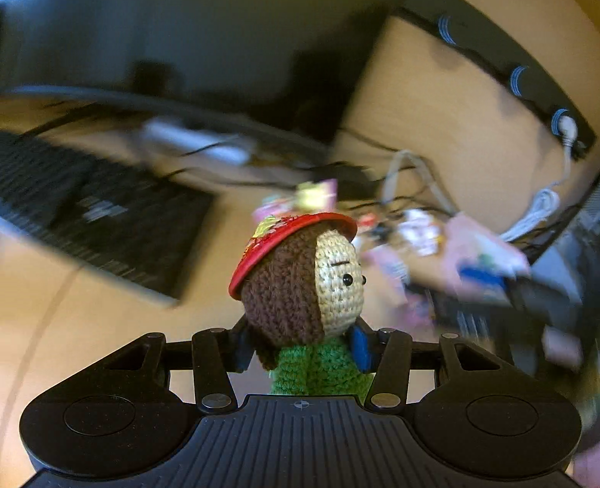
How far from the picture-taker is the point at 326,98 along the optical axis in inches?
10.76

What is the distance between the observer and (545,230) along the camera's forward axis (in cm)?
45.2

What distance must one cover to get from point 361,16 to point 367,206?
0.29 metres

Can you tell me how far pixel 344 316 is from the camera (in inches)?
4.48

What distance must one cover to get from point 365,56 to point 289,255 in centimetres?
24.4

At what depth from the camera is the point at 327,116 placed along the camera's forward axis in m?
0.28

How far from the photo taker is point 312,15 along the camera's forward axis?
217mm

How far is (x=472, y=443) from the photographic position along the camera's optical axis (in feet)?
0.13

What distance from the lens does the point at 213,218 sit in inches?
12.60

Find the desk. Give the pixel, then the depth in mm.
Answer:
(107, 321), 195 mm

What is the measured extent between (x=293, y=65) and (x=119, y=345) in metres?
0.30

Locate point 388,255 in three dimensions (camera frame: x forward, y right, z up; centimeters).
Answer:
(36.9, 11.8, -1.5)

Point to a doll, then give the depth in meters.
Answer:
(303, 297), 0.109 meters

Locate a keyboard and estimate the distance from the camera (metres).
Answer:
[88,217], 0.215 metres

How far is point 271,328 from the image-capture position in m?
0.11

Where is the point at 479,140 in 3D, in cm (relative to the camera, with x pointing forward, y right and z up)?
(39.5, 30.4, 17.6)

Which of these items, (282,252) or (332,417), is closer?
(332,417)

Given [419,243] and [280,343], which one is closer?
[280,343]

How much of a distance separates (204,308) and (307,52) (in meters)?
0.27

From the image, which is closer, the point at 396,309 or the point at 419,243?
the point at 396,309
